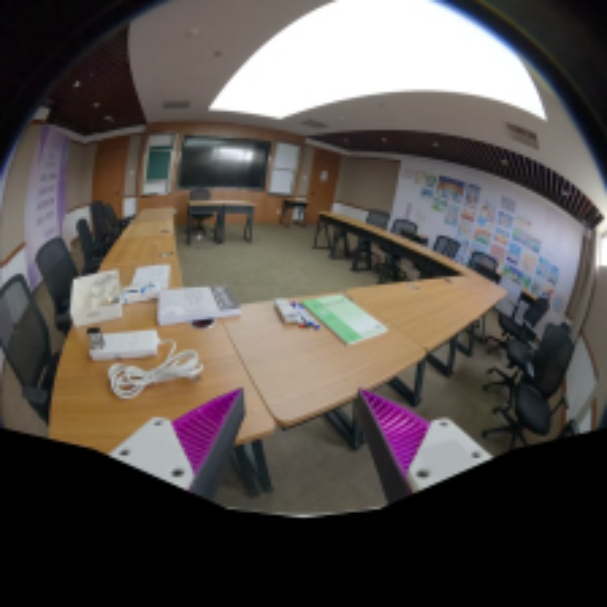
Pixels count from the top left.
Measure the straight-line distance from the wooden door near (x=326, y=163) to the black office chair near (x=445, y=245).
about 463.3cm
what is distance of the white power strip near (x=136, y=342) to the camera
about 51.8cm
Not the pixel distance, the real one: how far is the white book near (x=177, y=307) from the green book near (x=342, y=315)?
about 59.2cm
